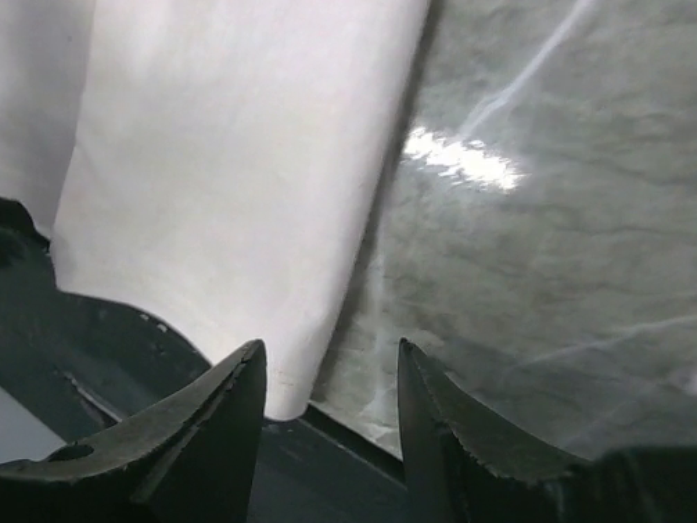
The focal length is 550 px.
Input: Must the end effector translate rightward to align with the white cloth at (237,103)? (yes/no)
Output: No
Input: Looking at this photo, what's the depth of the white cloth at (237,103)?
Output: That's 16.4cm.
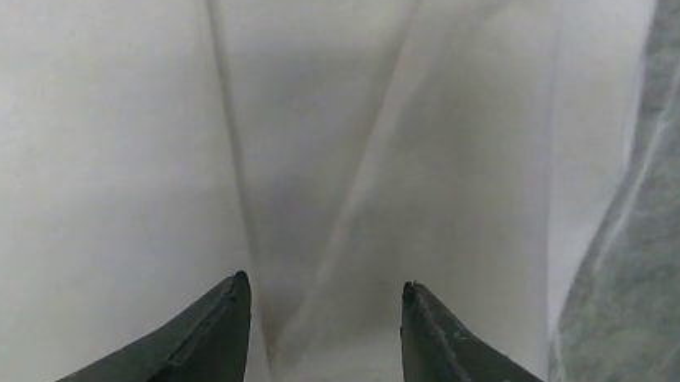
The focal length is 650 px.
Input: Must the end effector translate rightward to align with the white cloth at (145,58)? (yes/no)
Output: No
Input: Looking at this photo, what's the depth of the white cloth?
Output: That's 15.6cm.
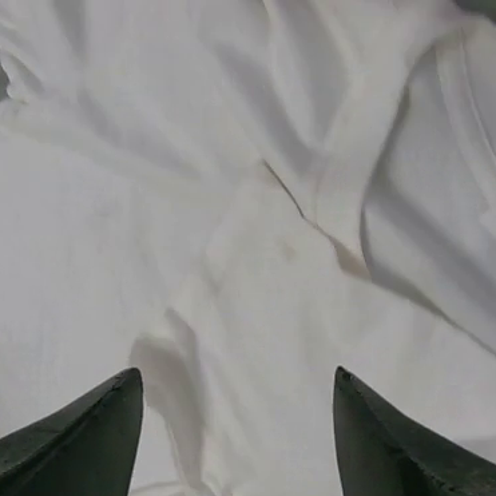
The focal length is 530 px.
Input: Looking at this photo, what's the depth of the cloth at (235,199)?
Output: That's 28.3cm.
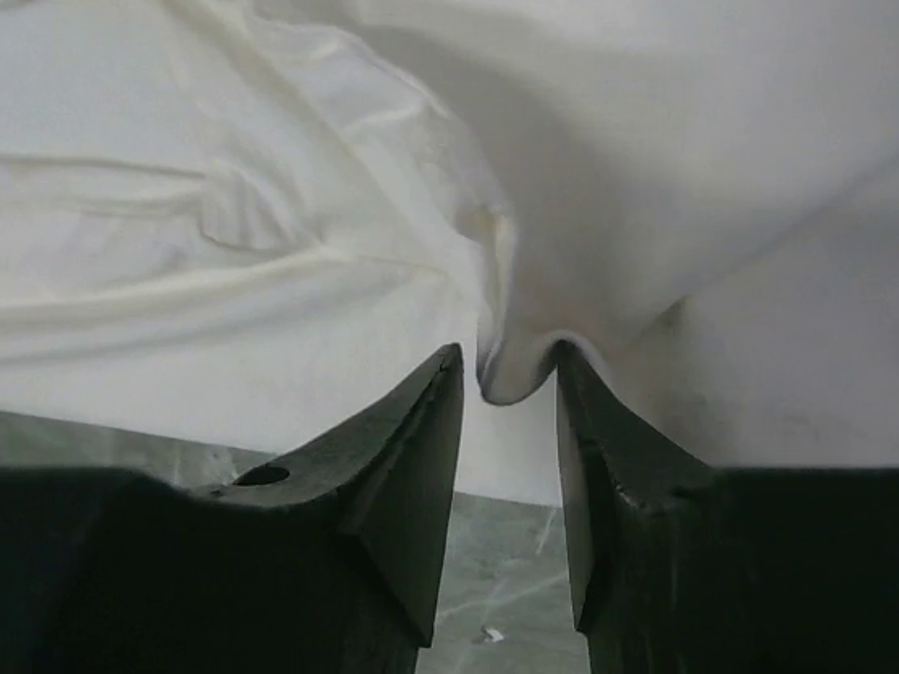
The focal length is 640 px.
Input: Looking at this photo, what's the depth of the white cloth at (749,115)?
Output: That's 12.6cm.
